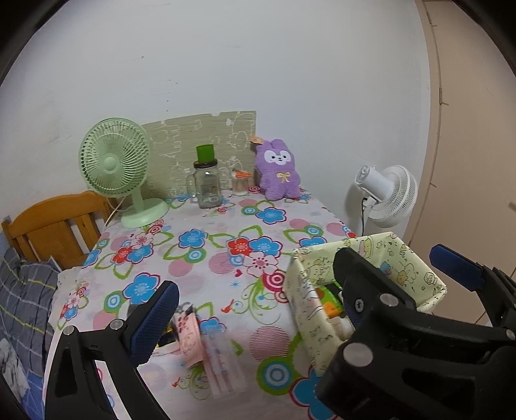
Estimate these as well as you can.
[request] Horizontally in the image, is the green fan on the left or the right of the purple plush?
[reply] Left.
[request] if the fingers only open to 0.08 meters, is the purple plush too wide for them?
[reply] Yes.
[request] Along the camera's depth axis, is the green fan closer or farther than the purple plush?
[reply] Closer.
